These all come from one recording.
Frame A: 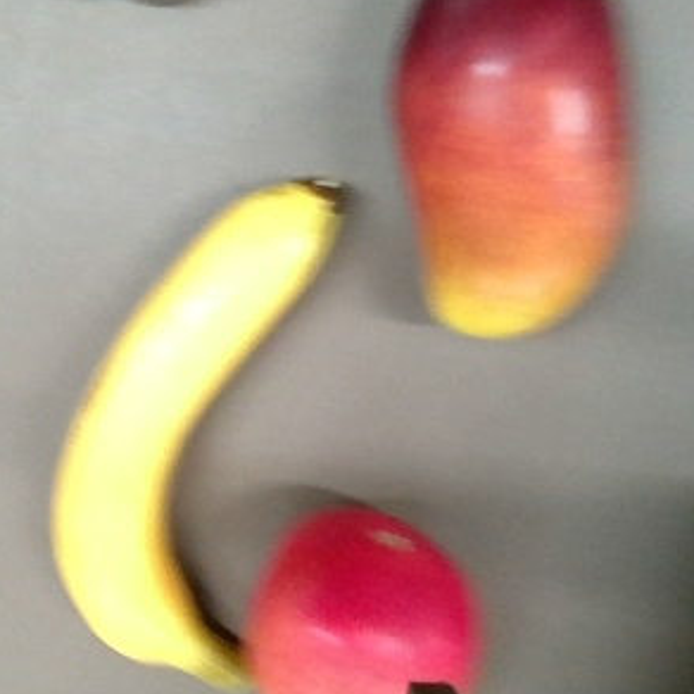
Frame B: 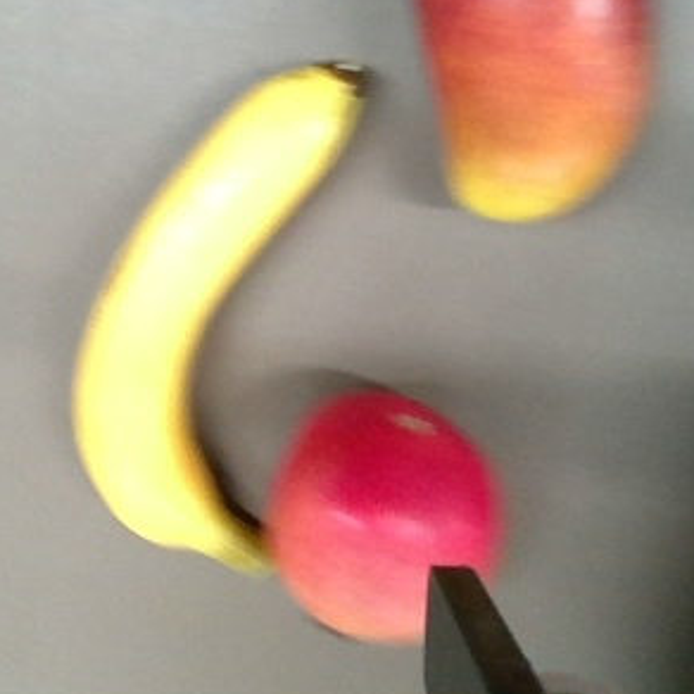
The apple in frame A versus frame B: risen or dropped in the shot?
dropped
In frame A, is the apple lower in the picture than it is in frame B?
yes
